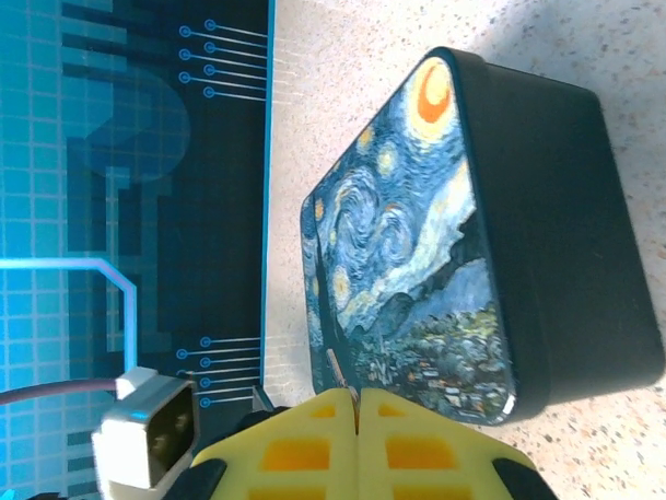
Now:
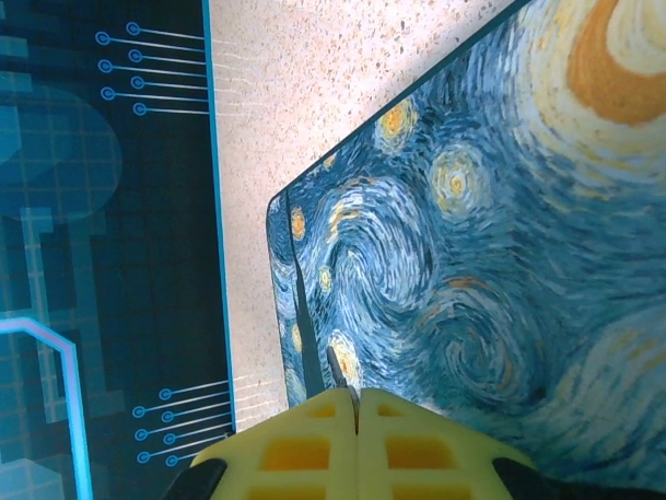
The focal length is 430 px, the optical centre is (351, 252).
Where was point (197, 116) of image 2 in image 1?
[255, 102]
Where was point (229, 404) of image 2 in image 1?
[258, 359]
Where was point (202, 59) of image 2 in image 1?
[264, 54]
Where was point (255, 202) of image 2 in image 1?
[300, 168]
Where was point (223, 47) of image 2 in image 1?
[283, 44]
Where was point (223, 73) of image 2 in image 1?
[280, 67]
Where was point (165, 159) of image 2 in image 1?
[225, 136]
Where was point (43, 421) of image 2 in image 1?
[104, 349]
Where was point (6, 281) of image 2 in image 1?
[88, 226]
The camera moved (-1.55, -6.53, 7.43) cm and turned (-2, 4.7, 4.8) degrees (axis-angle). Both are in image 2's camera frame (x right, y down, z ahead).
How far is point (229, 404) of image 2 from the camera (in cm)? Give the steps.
Same point in image 1: (258, 359)
Lens distortion: small
With the camera's turn undone = (258, 359) rotated by (2, -4.7, -4.8) degrees = (230, 354)
Parallax in y = 354 − 404 = -50 px
Pixels from centre = 354 − 252 = 102 px
Depth = (focal length × move down − pixels from centre × move ahead) / parallax = (430 × (-6.53) − 102 × 7.43) / (-50) = (-2807.9 − 757.86) / (-50) = -3565.76 / (-50) = 71.3 cm
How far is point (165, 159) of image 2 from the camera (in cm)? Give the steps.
Same point in image 1: (225, 136)
Lens distortion: small
With the camera's turn undone = (225, 136) rotated by (2, -4.7, -4.8) degrees = (174, 129)
Parallax in y = 129 − 159 = -30 px
Pixels from centre = 129 − 252 = -123 px
Depth = (focal length × move down − pixels from centre × move ahead) / parallax = (430 × (-6.53) − (-123) × 7.43) / (-30) = (-2807.9 − (-913.89)) / (-30) = -1894.01 / (-30) = 63.1 cm
